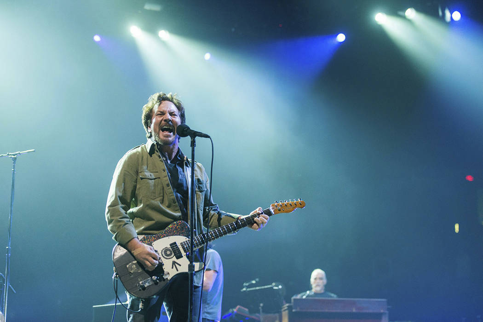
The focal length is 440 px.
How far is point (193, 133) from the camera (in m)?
2.924
